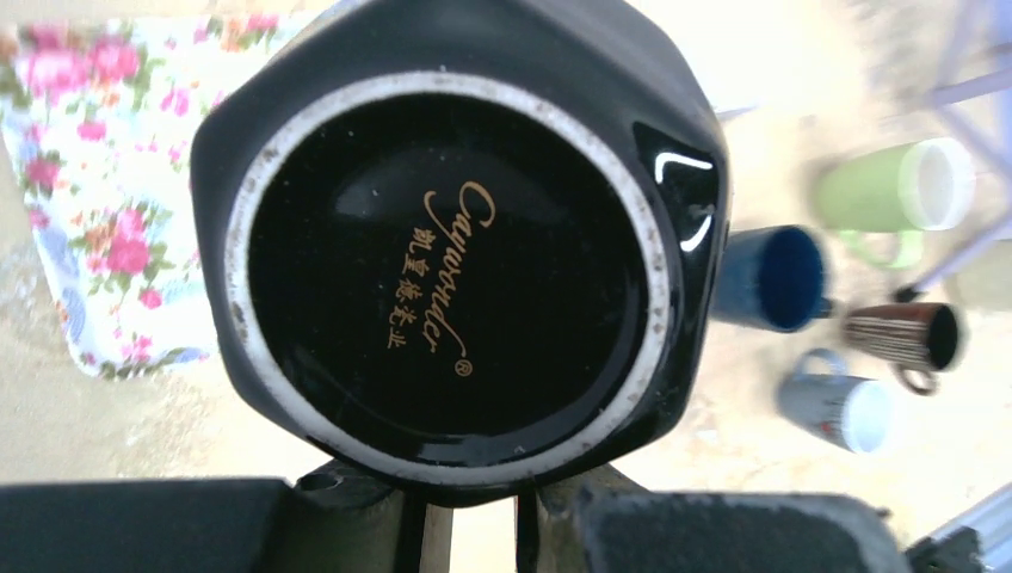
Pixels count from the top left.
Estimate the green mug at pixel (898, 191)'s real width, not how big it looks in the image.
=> 3.6 inches
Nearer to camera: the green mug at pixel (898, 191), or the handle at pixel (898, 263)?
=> the green mug
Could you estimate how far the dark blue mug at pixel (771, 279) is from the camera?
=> 18.7 inches
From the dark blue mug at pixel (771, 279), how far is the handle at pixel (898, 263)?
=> 9.6 inches
